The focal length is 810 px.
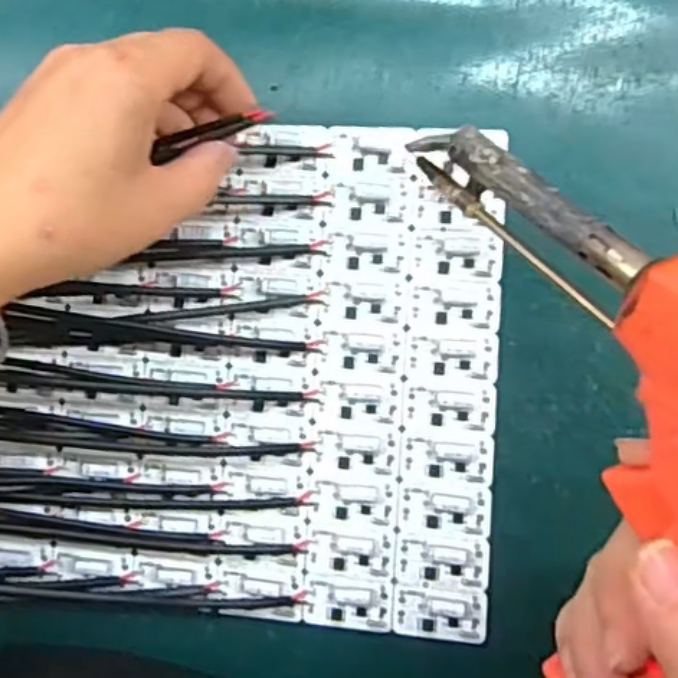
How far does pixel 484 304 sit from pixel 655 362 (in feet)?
0.342

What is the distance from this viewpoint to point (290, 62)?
32.2 centimetres

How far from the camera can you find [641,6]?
1.040ft

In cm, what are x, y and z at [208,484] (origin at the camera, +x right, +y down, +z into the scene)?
(-5.4, 5.9, 33.4)

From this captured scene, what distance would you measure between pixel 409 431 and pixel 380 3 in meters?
0.170

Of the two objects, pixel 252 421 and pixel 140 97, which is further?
pixel 252 421

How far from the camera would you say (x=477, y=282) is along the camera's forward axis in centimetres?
32.7

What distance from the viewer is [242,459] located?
0.334 metres

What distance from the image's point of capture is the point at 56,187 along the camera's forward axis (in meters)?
0.236

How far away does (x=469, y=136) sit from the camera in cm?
27.3

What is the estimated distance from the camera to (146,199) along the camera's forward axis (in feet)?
0.843

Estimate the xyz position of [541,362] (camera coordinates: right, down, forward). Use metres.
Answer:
(0.076, 0.008, 0.329)

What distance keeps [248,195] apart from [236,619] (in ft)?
0.566

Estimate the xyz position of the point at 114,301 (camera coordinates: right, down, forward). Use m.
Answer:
(-0.094, -0.016, 0.331)

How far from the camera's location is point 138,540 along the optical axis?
0.337m

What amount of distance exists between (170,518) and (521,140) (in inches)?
8.13

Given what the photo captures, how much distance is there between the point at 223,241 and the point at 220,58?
0.077 meters

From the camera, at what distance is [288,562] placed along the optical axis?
33.5 centimetres

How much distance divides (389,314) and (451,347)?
0.027 metres

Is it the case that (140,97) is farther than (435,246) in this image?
No

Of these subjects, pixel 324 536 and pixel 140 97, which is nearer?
pixel 140 97
